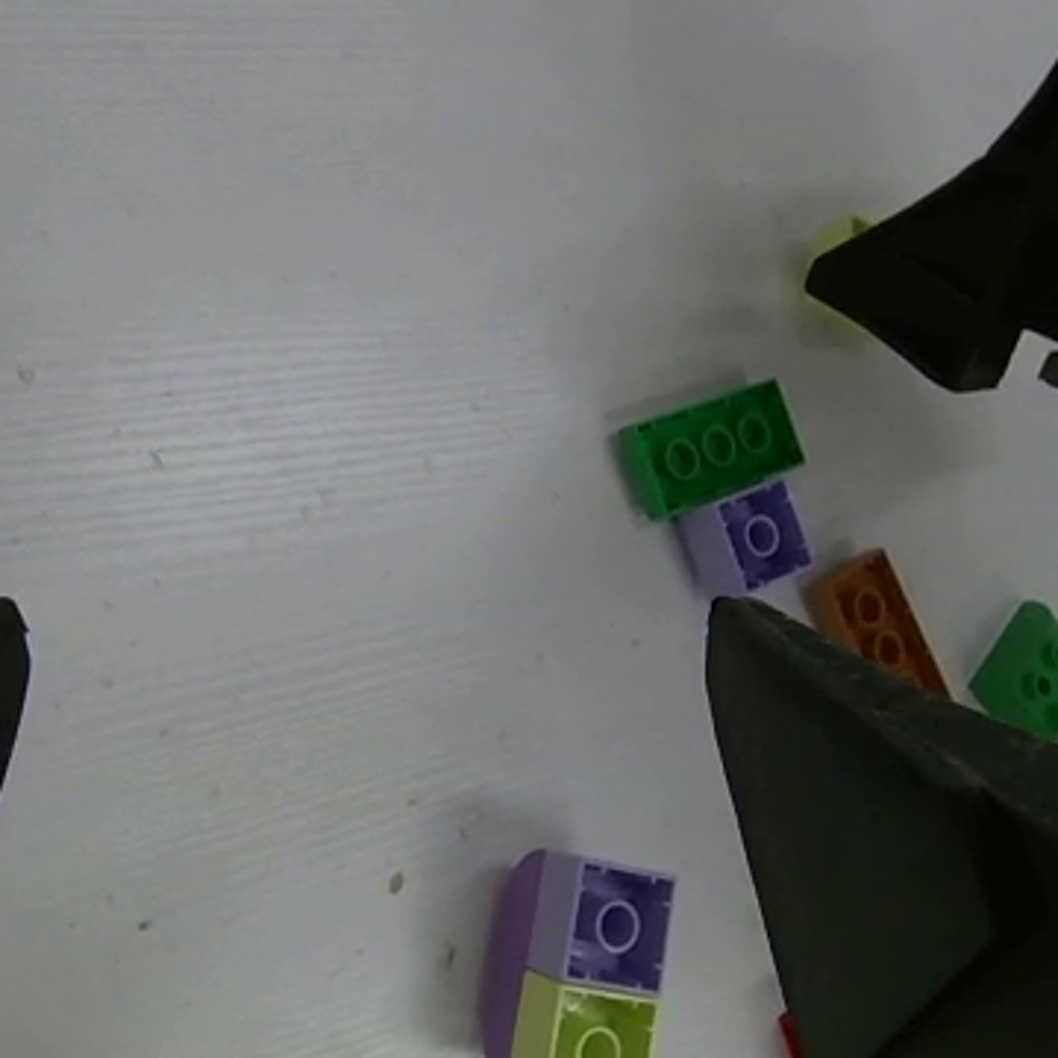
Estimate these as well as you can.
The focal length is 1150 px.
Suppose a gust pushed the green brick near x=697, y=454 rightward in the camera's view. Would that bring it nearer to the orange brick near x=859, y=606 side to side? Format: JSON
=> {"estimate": "yes"}
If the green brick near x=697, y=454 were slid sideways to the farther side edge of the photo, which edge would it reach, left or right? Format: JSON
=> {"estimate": "left"}
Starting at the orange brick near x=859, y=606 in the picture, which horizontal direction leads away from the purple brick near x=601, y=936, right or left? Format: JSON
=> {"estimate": "right"}
